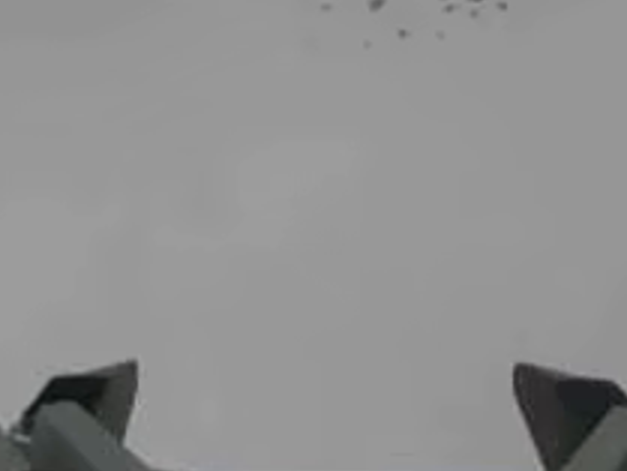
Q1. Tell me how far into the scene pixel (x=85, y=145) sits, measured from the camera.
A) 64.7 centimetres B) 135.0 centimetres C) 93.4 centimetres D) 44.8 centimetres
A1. D) 44.8 centimetres

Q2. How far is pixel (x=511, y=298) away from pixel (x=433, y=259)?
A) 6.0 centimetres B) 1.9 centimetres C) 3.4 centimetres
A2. C) 3.4 centimetres

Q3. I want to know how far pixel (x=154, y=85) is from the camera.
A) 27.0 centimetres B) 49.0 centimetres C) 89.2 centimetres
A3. B) 49.0 centimetres

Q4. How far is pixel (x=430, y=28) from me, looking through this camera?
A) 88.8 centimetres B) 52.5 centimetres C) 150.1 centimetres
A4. B) 52.5 centimetres

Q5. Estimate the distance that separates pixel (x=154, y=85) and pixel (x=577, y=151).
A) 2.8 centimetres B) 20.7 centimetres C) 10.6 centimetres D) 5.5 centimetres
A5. B) 20.7 centimetres

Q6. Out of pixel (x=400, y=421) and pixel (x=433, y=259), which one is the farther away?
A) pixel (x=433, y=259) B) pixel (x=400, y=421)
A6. A) pixel (x=433, y=259)

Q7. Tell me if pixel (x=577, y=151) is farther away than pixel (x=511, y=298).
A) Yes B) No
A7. A) Yes

